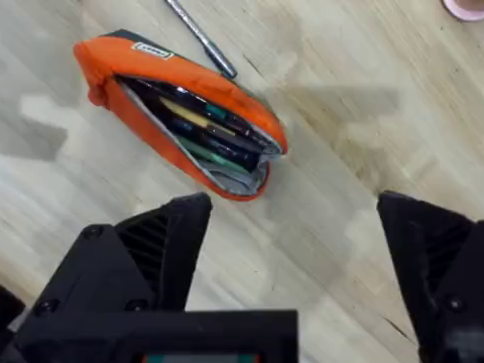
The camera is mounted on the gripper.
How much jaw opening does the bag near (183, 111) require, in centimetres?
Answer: Something like 9.4 centimetres.
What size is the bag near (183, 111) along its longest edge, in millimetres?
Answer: My estimate is 221 millimetres.
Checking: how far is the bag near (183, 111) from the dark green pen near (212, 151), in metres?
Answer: I'd say 0.053 metres.
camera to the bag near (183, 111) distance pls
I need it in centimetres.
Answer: 39.4 centimetres, roughly.
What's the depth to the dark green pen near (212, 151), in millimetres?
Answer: Depth: 411 millimetres.
